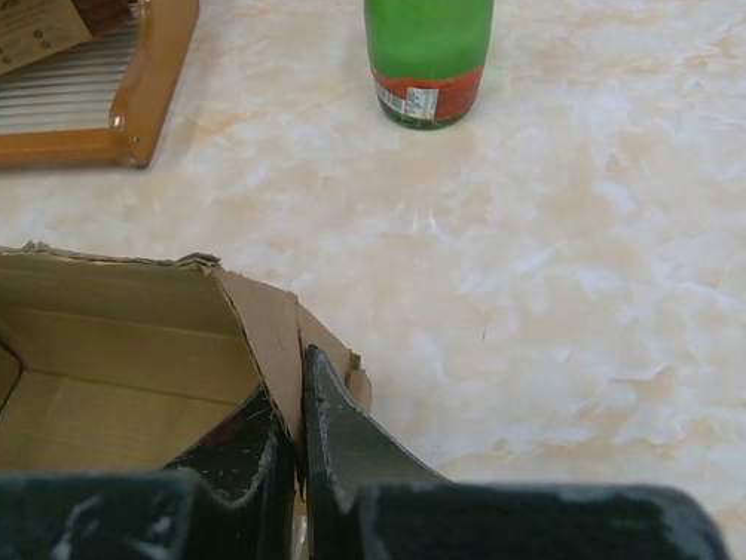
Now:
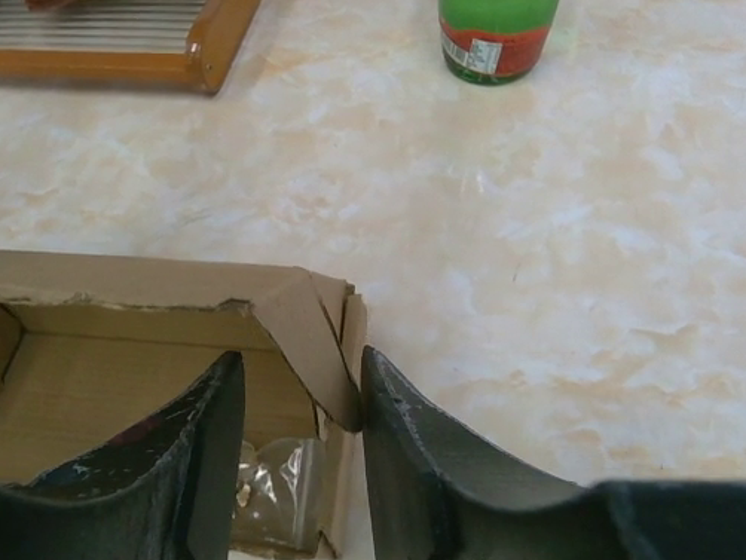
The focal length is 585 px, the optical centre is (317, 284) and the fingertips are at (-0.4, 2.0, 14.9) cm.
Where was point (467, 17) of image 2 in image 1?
[400, 65]
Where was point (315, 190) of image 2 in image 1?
[264, 261]
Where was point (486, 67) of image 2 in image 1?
[425, 113]
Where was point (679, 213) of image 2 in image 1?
[638, 247]
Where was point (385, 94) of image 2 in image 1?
[325, 149]
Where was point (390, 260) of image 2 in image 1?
[352, 331]
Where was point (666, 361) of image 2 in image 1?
[650, 410]
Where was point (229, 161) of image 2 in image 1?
[169, 238]
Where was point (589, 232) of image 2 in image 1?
[552, 277]
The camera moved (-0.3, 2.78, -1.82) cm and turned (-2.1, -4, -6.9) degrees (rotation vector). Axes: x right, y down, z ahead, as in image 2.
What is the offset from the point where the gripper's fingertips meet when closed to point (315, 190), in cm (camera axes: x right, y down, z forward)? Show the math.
Match in image 1: (264, 261)
Lens distortion: small
Corrected for the turn = (264, 261) rotated by (2.1, 4, 6.9) degrees = (309, 236)
Shift in y = 236 - 190 = 46 px
Pixels from centre = 236 - 284 = -48 px
Depth = (focal length · move down - pixels from centre · move ahead) / shift = (585 · 2.78 - (-48) · (-1.82)) / 46 = (1626.3 - 87.36) / 46 = 1538.94 / 46 = 33.5 cm
Right of the camera = (x - centre x) · depth / focal length = (315 - 317) · 33.5 / 585 = -0.1 cm
Down from the camera = (y - centre y) · depth / focal length = (190 - 284) · 33.5 / 585 = -5.4 cm
Offset = (right, down, depth) - fingertips = (-0.1, -5.4, 33.5) - (-0.4, 2.0, 14.9) = (0.3, -7.4, 18.6) cm
Between the fingers? no
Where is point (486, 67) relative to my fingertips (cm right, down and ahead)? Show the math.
Match in image 1: (425, 113)
Lens distortion: small
Corrected for the turn = (425, 113) rotated by (2.1, 4, 6.9) degrees = (491, 104)
Shift in y = 104 - 67 = 37 px
Pixels from centre = 104 - 284 = -180 px
Depth = (focal length · move down - pixels from centre · move ahead) / shift = (585 · 2.78 - (-180) · (-1.82)) / 37 = (1626.3 - 327.6) / 37 = 1298.7 / 37 = 35.1 cm
Right of the camera = (x - centre x) · depth / focal length = (486 - 317) · 35.1 / 585 = 10.1 cm
Down from the camera = (y - centre y) · depth / focal length = (67 - 284) · 35.1 / 585 = -13.0 cm
Offset = (right, down, depth) - fingertips = (10.1, -13.0, 35.1) - (-0.4, 2.0, 14.9) = (10.5, -15.0, 20.2) cm
Between the fingers? no
